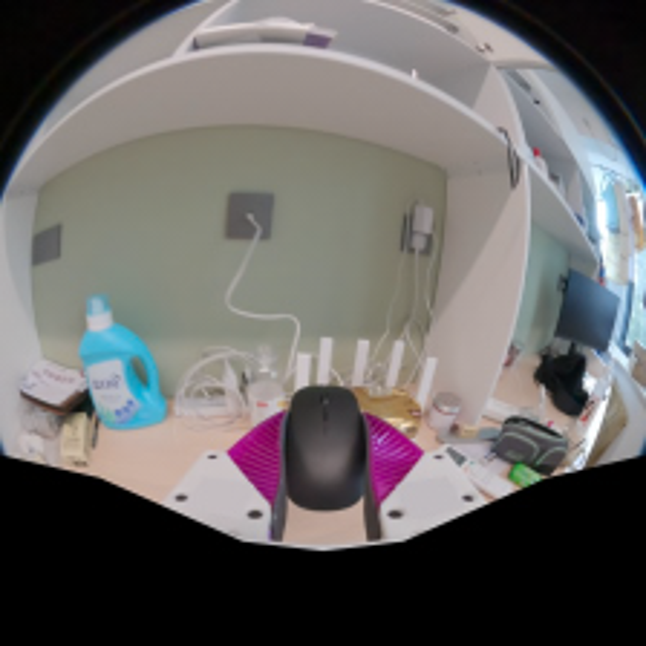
estimated depth of pixel <278, 232> (millimeters): 467
camera depth of the pale green wall @ <174, 246> (millimeters): 416
pixel <485, 269> depth value (millimeters): 445
measured distance pixel <356, 131> to the socket plate @ <255, 214> (millimeters): 270
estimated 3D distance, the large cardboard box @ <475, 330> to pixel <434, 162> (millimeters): Large cardboard box not found
the blue detergent bottle camera distance (millimeters): 342
